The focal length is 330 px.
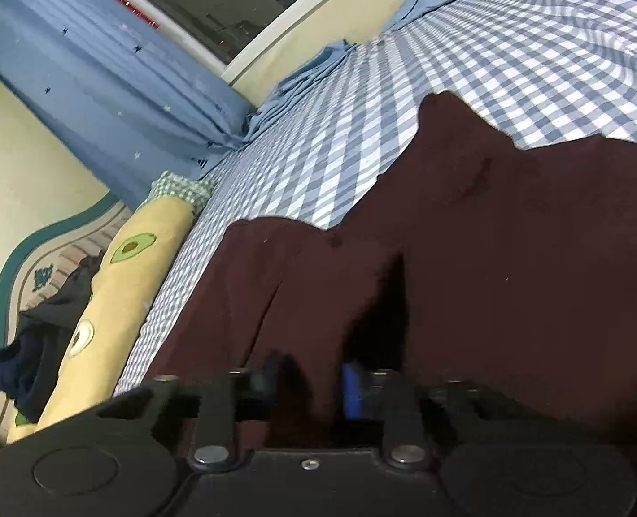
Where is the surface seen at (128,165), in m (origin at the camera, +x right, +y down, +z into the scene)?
(-1.006, -0.509, 1.530)

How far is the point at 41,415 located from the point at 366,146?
3.075ft

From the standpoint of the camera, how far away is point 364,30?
41.96 inches

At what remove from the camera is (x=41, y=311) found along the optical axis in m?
0.731

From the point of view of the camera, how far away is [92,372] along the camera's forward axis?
1.891 ft

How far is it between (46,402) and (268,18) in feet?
5.194

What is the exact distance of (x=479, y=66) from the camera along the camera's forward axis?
0.350m

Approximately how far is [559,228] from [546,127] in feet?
0.392

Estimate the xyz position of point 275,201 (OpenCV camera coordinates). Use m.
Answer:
(-0.069, -0.093, 0.536)

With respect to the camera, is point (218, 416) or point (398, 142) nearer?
point (218, 416)

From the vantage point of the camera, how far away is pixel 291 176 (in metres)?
0.565

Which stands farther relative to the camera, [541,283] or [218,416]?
[541,283]

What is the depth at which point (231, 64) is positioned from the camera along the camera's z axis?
1228mm

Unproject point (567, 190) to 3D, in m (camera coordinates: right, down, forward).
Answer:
(0.145, -0.042, 0.153)

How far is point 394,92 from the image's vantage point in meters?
0.494

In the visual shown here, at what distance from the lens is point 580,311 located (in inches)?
4.66

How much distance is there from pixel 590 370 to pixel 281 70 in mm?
1414

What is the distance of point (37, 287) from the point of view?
1119 millimetres

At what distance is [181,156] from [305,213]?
1.349 m

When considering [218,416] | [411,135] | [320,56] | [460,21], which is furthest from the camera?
[320,56]

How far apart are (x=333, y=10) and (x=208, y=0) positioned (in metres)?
0.582

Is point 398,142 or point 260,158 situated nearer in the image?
point 398,142

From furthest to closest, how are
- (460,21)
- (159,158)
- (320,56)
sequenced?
(159,158) → (320,56) → (460,21)
